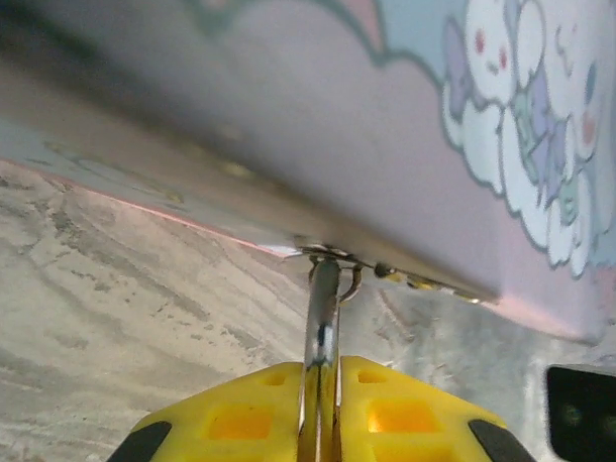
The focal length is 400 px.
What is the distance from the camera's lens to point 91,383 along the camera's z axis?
0.286ft

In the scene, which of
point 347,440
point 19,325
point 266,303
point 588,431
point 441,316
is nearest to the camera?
point 347,440

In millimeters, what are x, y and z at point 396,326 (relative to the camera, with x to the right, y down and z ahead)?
(40, 44, 182)

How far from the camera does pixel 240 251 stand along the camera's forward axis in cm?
11.4

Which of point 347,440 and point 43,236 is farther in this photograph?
point 43,236

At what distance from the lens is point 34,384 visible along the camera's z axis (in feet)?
0.26

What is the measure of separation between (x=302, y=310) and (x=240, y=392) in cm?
6.3

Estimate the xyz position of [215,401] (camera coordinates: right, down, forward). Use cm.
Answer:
(-1.6, 3.0, 6.9)

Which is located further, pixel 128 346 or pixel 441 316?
pixel 441 316

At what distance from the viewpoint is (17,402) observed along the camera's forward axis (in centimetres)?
7.8

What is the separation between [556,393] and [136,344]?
0.17 m

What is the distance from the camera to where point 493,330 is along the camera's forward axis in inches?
10.70

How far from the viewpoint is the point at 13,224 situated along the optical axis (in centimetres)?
7.4

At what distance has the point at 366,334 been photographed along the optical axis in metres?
0.16

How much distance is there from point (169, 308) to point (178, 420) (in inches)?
1.59

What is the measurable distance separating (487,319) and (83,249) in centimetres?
25.2

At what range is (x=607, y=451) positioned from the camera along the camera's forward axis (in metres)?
0.15

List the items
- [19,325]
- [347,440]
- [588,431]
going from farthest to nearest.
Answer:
[588,431]
[19,325]
[347,440]

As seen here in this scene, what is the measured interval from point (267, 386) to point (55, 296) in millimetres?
48

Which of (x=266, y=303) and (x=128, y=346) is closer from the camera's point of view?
(x=128, y=346)

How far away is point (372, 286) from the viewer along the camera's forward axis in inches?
6.45

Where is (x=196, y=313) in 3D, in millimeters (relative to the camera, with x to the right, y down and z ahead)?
(-30, 22, 105)
